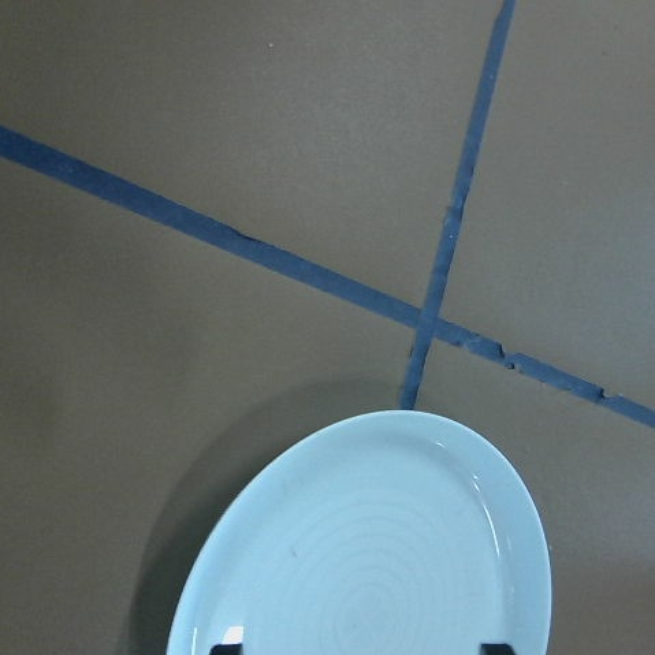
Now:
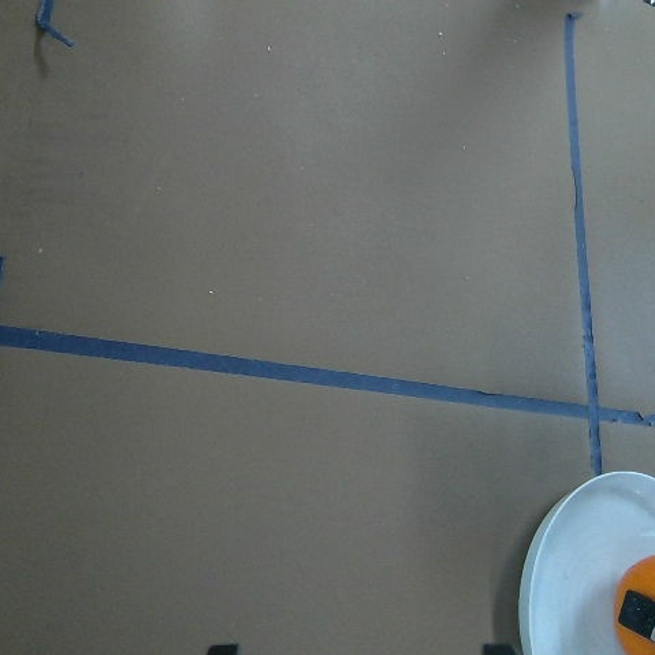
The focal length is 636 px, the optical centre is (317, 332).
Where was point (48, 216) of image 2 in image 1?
out of view
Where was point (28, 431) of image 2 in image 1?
out of view
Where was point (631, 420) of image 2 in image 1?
[484, 351]
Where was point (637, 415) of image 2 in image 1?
[497, 347]
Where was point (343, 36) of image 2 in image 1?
out of view
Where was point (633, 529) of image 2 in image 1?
[434, 507]
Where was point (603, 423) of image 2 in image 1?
[438, 342]
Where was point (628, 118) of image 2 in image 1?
out of view
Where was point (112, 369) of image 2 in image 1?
out of view
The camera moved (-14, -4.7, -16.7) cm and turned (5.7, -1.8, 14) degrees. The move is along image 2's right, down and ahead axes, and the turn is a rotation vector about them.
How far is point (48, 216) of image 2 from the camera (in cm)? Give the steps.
In image 1: out of view, so can't triangulate
Depth by eye ≈ 33.4 cm
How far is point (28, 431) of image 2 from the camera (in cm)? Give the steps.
In image 1: out of view, so can't triangulate
Depth by eye ≈ 30.8 cm
